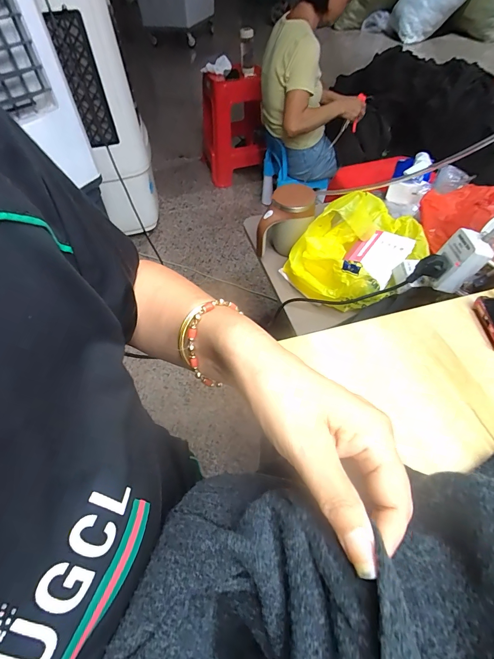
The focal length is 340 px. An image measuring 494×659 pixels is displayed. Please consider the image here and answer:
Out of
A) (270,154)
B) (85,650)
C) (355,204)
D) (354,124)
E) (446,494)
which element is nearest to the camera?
(85,650)

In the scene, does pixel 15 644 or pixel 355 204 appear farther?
pixel 355 204

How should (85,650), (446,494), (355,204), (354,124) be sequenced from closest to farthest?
(85,650)
(446,494)
(355,204)
(354,124)

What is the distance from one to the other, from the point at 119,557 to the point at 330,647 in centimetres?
11.2

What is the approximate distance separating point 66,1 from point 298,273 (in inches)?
46.62

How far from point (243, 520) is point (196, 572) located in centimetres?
3.5

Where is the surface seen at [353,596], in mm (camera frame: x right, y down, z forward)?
(51, 127, 161)

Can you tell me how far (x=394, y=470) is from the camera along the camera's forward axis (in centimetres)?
17.4

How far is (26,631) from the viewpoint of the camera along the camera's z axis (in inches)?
5.89

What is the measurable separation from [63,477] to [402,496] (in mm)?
168

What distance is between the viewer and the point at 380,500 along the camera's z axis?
17.6 centimetres

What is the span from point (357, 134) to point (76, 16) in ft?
3.348

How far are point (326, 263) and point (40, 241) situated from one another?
528mm

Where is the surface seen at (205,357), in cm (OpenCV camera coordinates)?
(-3.1, 2.1, 25.1)

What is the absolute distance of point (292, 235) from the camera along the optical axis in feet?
2.361

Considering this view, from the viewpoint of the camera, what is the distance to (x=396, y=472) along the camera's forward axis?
17.4cm

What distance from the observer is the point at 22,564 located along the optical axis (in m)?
0.151

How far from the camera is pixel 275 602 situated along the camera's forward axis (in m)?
0.179

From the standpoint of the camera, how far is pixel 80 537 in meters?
0.165

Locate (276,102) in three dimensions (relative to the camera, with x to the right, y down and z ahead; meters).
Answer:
(0.114, -0.869, 1.295)

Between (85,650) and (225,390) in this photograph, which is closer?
(85,650)

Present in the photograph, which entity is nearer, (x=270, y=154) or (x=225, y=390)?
(x=225, y=390)

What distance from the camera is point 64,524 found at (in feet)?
0.530
